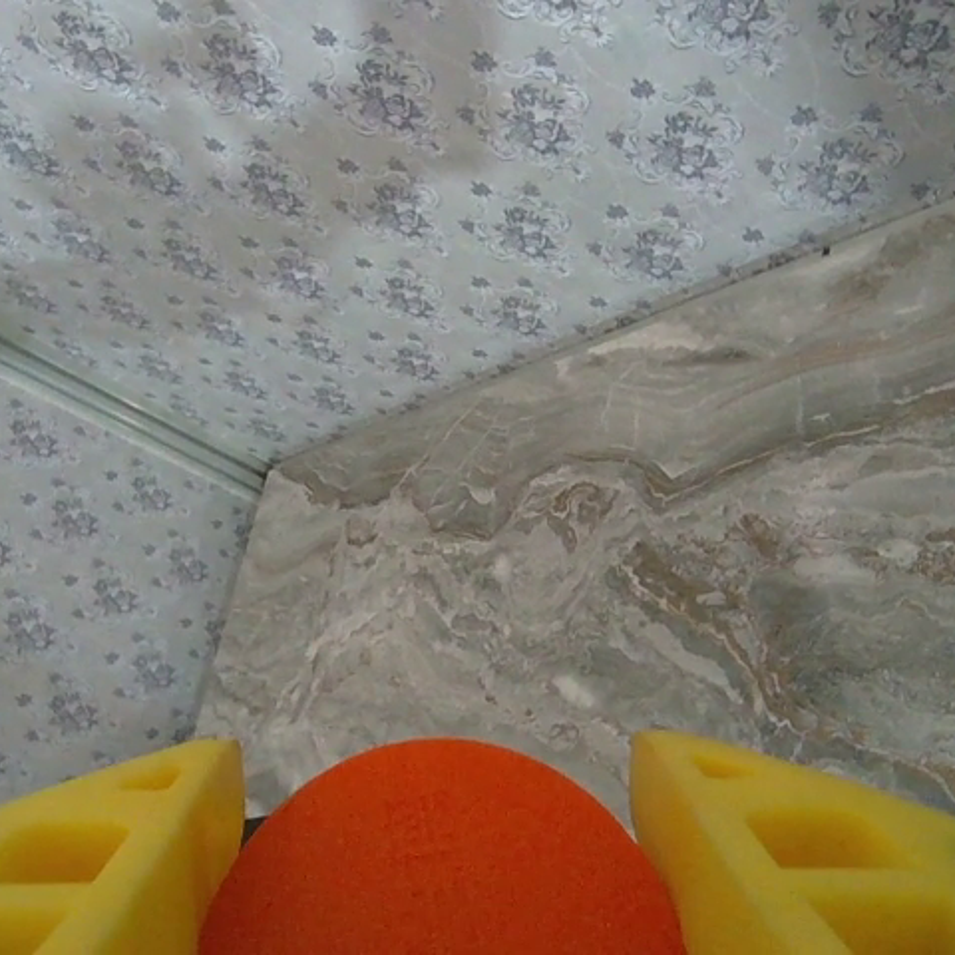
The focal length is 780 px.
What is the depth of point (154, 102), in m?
0.477
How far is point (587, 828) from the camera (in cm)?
8.0
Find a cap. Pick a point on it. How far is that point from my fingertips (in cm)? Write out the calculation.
Where the fingertips would meet: at (435, 772), depth ≈ 9.3 cm
Cap: at (444, 846), depth ≈ 7.9 cm
Forward = object depth − fingertip depth = 7.9 − 9.3 = -1.4 cm
Right of the fingertips ≈ 0.1 cm
Down from the fingertips ≈ 0.2 cm
Distance = √(forward² + right² + down²) = √((-1.4)² + 0.1² + 0.2²) = 1.4 cm
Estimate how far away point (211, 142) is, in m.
0.498
